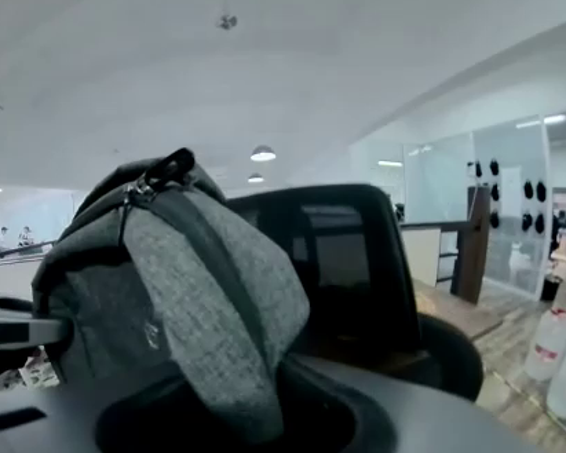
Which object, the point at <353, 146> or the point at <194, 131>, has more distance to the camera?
The point at <194, 131>
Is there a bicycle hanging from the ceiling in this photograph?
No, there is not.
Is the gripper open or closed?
It cannot be determined with certainty from this view whether the gripper is open or closed.
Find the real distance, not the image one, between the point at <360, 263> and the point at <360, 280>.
About 0.016 m
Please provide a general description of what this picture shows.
The picture shows a grey backpack beside a black mesh-backed chair in a bright indoor space with glass partitions and a pale ceiling.
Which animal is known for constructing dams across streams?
The beaver
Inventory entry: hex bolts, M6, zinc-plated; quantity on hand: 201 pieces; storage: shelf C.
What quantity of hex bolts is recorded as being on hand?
201 pieces
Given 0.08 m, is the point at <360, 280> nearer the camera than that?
No
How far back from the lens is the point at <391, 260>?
About 0.167 m
